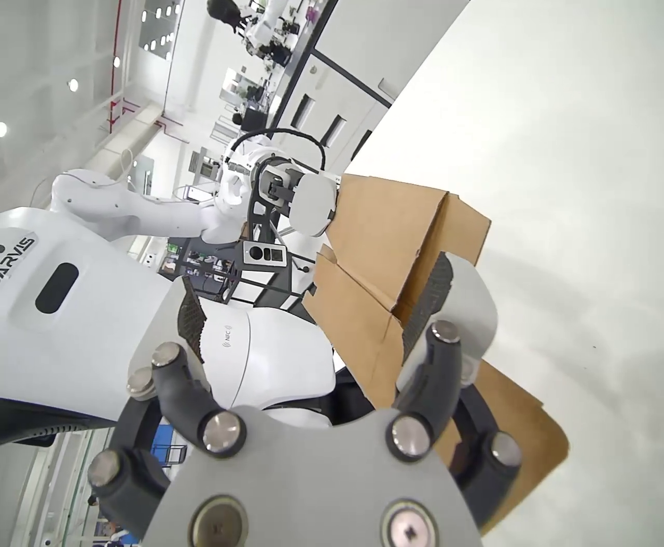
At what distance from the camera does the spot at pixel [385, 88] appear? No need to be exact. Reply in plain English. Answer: The camera sees the spot at pixel [385, 88] at a depth of 0.78m.
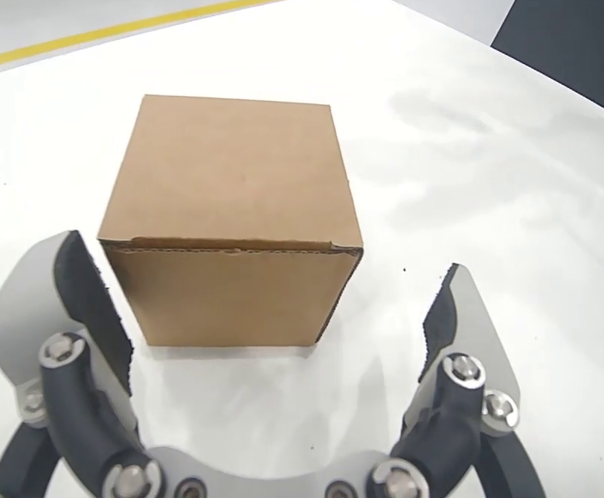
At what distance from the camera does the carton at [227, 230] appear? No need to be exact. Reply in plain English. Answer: The camera sees the carton at [227, 230] at a depth of 0.11m.
